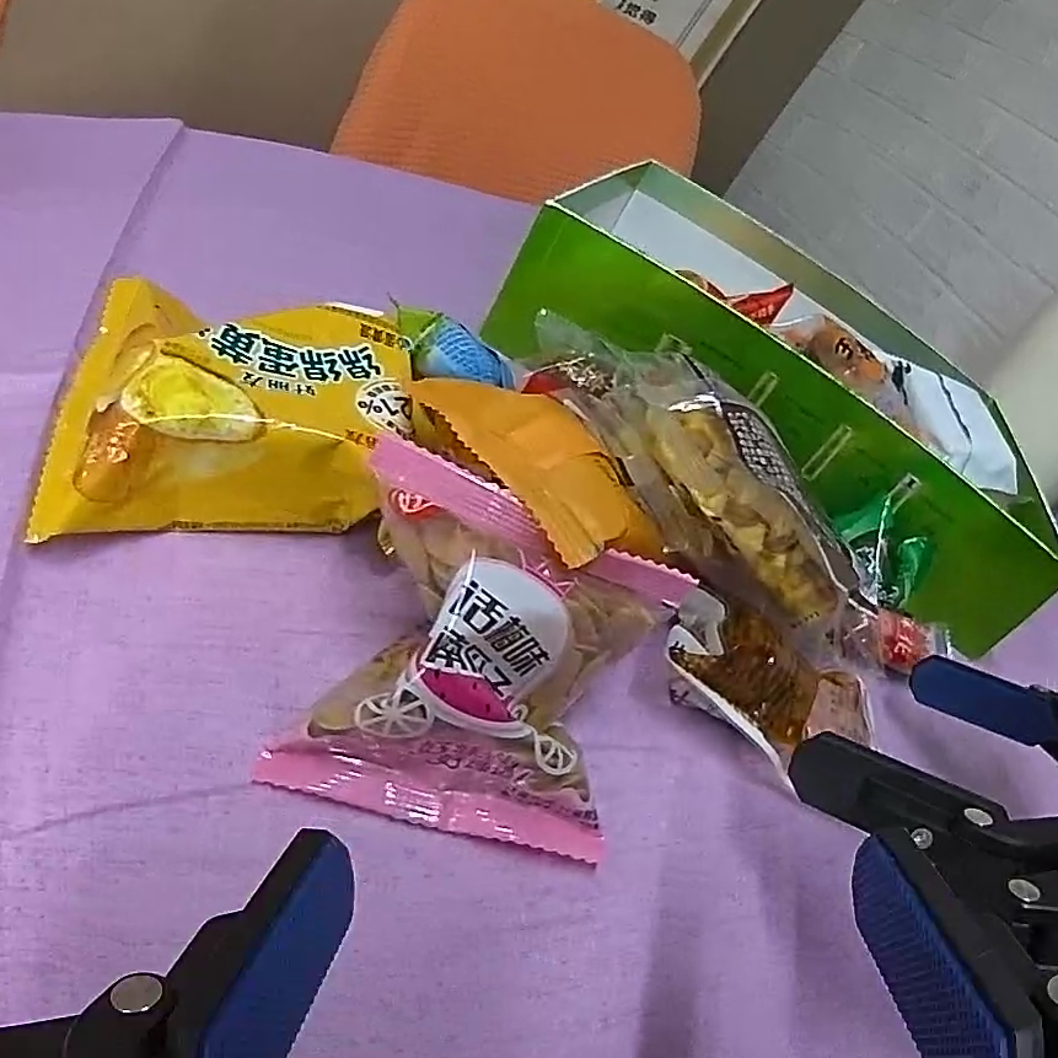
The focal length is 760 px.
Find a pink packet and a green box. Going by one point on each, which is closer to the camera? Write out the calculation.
Pink packet: at (446, 732), depth ≈ 14.5 cm
Green box: at (583, 266), depth ≈ 26.3 cm
Compare the depths: 14.5 < 26.3
Closer: pink packet
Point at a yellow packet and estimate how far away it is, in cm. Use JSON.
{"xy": [186, 422], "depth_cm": 14.8}
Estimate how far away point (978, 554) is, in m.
0.300
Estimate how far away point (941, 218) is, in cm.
71.5
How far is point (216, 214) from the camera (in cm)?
26.8
